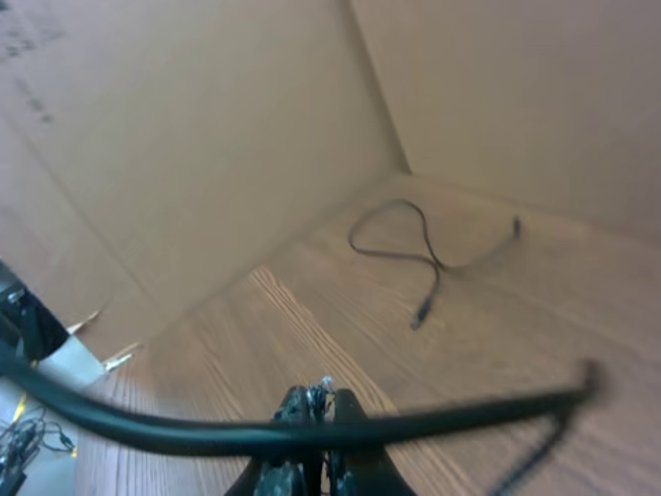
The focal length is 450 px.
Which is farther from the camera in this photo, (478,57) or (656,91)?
(478,57)

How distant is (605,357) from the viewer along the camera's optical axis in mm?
452

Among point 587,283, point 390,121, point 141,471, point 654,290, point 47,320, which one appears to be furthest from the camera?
point 47,320

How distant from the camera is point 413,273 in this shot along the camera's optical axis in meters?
0.704

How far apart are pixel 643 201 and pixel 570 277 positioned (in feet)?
0.402

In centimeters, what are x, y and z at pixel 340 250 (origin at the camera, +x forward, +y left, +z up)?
(86.6, -2.0, -0.4)

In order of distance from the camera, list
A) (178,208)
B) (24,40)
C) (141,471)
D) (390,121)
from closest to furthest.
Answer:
(141,471) → (24,40) → (178,208) → (390,121)

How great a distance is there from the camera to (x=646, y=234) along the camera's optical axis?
1.826ft

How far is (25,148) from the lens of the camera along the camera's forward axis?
2.350ft

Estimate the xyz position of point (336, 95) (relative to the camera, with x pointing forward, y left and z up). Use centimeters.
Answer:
(92.4, -1.3, 31.5)

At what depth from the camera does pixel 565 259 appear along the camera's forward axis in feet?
1.926

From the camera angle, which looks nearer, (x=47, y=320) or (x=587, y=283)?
(x=587, y=283)

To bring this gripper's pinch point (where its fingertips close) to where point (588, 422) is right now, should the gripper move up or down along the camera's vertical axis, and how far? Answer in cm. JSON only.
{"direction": "down", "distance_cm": 12.6}

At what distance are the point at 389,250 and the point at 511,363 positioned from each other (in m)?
0.334

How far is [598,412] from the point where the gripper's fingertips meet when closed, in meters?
0.420

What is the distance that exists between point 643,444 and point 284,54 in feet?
2.622

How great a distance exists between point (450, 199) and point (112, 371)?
2.414ft

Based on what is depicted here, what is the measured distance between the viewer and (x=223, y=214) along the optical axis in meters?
0.896

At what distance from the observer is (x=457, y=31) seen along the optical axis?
0.633 metres

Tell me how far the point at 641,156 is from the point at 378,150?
1.887 ft

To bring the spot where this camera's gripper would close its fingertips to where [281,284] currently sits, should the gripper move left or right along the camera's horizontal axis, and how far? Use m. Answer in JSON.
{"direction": "left", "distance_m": 0.093}

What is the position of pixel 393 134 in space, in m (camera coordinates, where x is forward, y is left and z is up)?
(1.010, -0.142, 0.257)

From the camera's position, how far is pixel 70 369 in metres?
2.769

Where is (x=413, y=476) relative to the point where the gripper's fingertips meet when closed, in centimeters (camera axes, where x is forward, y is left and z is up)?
(34.6, -8.2, -19.1)

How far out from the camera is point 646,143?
1.609 ft

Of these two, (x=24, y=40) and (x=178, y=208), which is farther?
(x=178, y=208)

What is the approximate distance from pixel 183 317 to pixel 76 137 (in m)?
0.395
